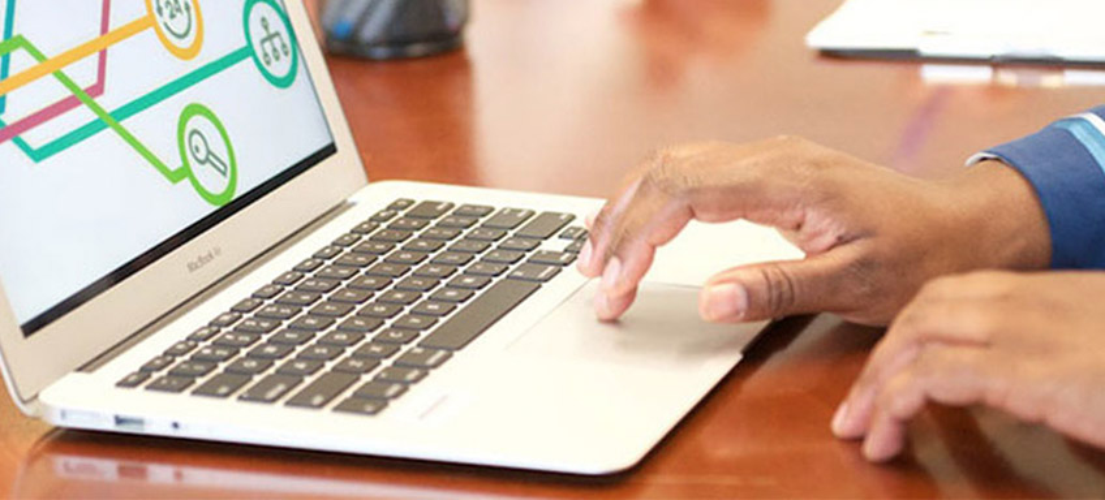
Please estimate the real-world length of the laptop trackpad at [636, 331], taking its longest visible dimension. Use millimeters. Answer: 102 millimeters, roughly.
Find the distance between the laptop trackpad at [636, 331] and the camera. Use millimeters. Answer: Roughly 1103 millimeters.
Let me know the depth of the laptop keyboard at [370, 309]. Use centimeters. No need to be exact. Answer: I'd estimate 112 centimeters.
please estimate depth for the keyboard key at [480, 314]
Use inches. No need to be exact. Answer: Somewhere near 44 inches.
